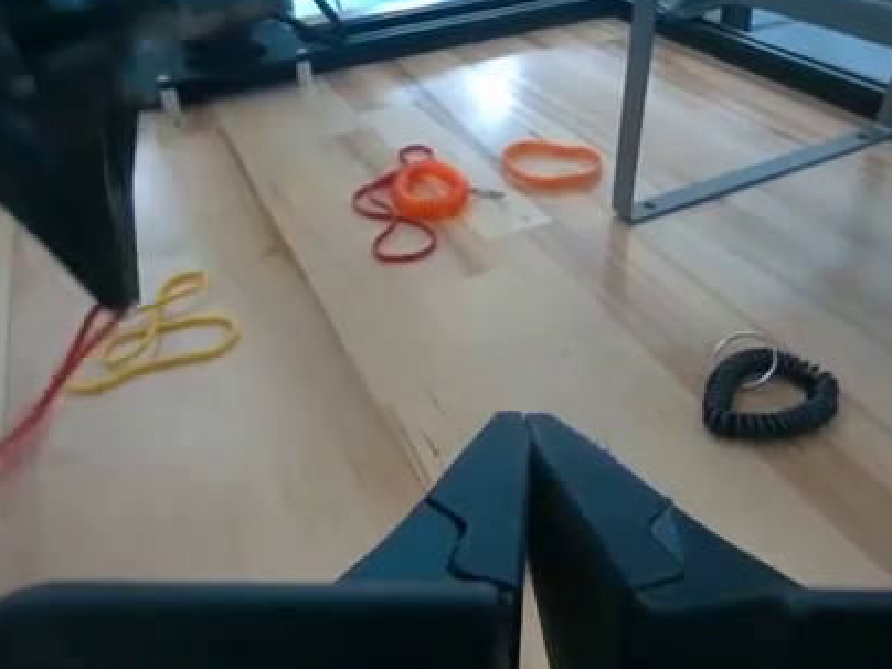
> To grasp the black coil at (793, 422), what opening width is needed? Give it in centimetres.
4.8 centimeters
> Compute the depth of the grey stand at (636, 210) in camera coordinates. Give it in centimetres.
39.0 centimeters
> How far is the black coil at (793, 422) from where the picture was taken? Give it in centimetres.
25.5 centimeters
